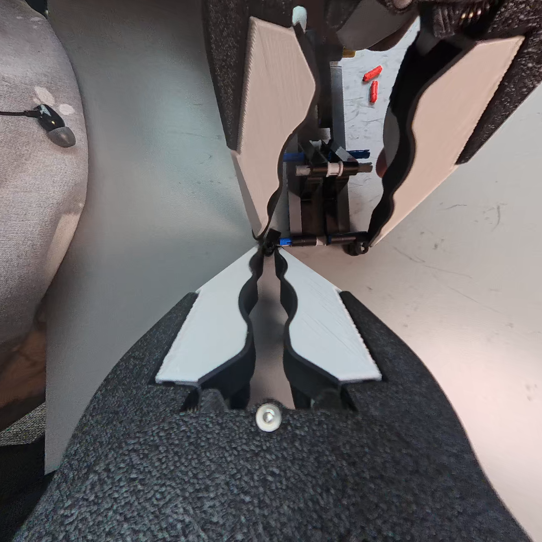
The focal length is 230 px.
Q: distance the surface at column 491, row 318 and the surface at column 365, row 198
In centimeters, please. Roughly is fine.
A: ~12 centimeters.
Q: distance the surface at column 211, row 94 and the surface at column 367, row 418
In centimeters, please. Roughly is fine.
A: ~21 centimeters.
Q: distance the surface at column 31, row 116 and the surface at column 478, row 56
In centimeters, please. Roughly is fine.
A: ~21 centimeters.
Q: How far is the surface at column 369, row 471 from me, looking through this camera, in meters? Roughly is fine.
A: ~0.04 meters.
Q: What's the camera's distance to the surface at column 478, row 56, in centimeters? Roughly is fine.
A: ~7 centimeters.
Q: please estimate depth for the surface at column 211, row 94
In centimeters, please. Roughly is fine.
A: ~17 centimeters.
